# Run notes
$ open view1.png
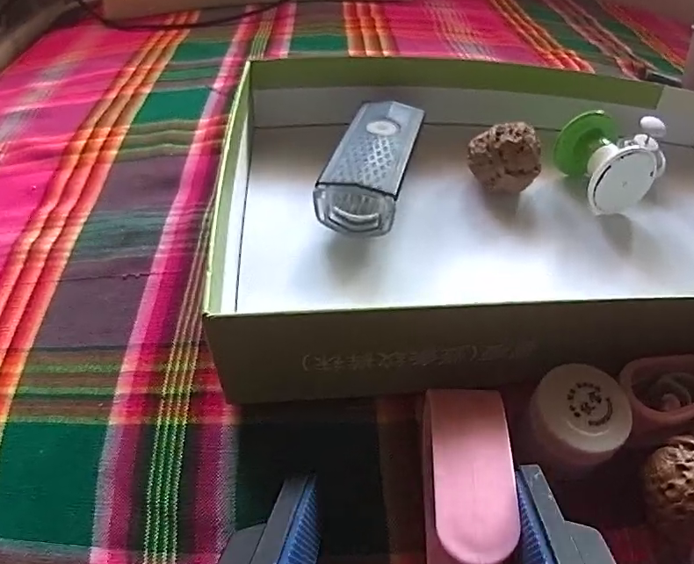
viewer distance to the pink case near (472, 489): 10 cm
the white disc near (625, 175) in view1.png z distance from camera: 19 cm
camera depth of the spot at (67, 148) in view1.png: 23 cm
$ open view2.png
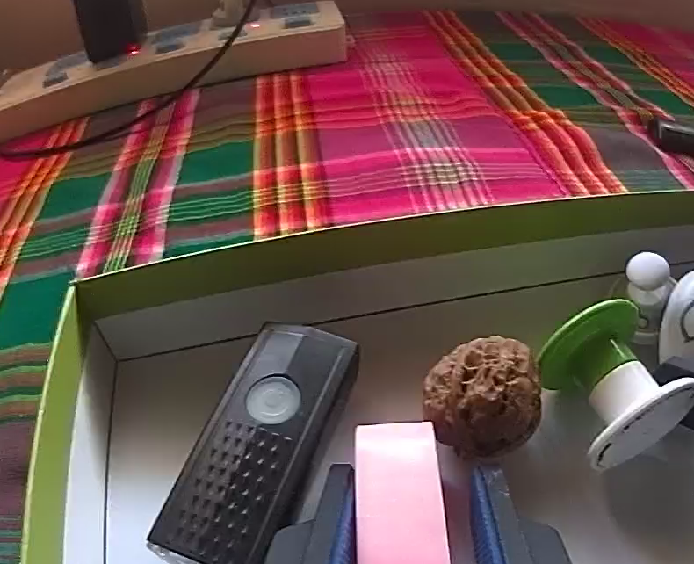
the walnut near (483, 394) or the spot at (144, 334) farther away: the spot at (144, 334)
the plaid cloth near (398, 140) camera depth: 24 cm
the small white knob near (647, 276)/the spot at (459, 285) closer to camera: the small white knob near (647, 276)
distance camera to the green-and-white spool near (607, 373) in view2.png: 12 cm
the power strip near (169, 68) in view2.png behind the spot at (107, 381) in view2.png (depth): 16 cm
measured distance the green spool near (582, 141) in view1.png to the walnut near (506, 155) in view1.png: 4 cm
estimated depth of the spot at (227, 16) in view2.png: 33 cm
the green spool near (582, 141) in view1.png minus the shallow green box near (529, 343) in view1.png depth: 7 cm
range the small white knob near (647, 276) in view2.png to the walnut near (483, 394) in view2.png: 7 cm
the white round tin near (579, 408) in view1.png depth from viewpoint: 12 cm
